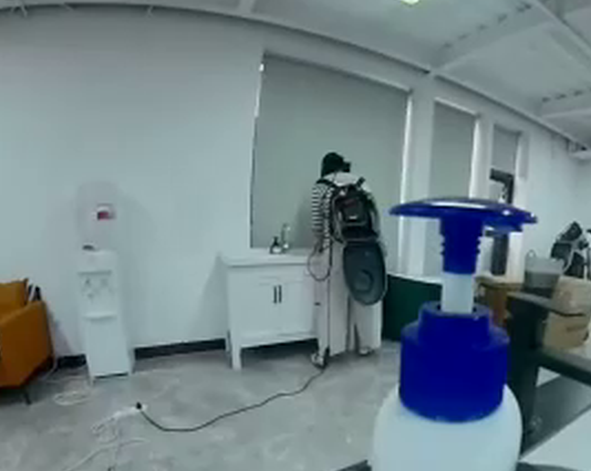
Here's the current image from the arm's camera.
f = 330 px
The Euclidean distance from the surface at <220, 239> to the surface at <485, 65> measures 306.5 centimetres.
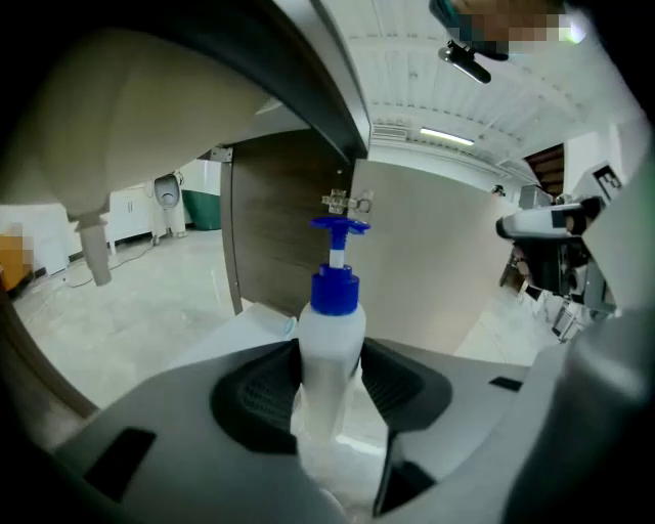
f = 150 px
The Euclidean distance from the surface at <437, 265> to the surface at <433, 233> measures 6.3 centimetres.
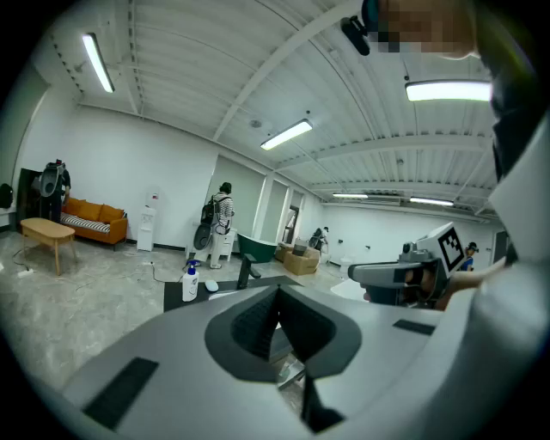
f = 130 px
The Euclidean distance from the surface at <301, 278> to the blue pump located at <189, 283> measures 280.1 centimetres.
